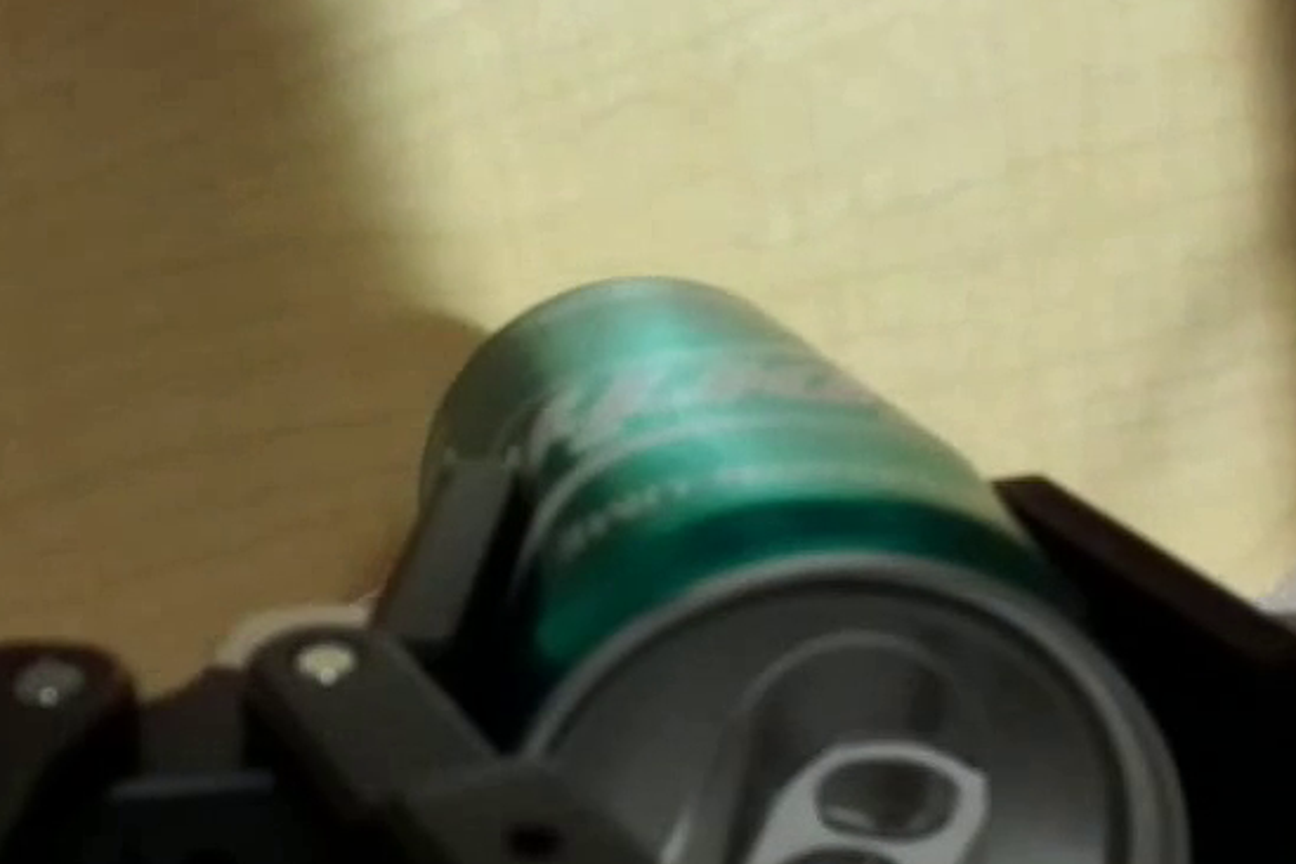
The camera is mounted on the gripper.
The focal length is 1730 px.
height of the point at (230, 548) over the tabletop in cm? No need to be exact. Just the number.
0
